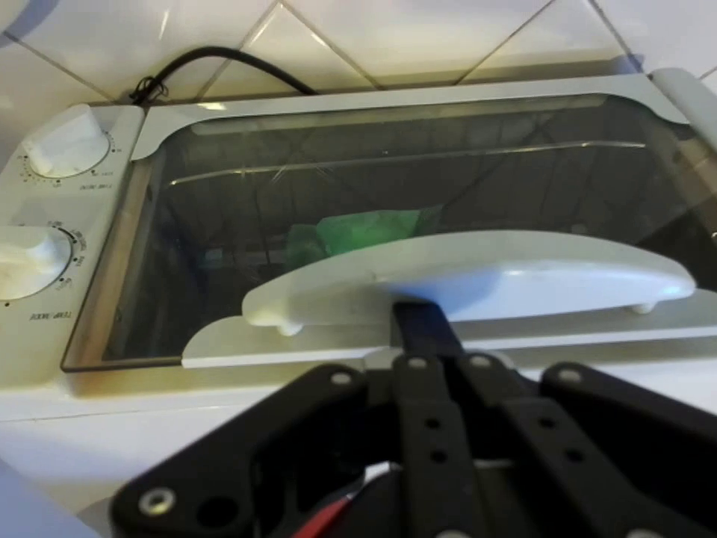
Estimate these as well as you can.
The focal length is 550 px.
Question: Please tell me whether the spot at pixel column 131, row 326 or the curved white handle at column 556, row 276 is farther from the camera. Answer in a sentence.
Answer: From the camera's viewpoint, the farther of the spot at pixel column 131, row 326 and the curved white handle at column 556, row 276 is the spot at pixel column 131, row 326.

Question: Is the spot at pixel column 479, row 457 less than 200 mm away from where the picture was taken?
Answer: Yes

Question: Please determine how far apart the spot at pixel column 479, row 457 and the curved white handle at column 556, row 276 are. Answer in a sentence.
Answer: The distance of the spot at pixel column 479, row 457 from the curved white handle at column 556, row 276 is about 68 mm.

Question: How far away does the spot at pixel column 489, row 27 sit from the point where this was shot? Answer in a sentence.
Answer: In camera coordinates, the spot at pixel column 489, row 27 has a depth of 312 mm.

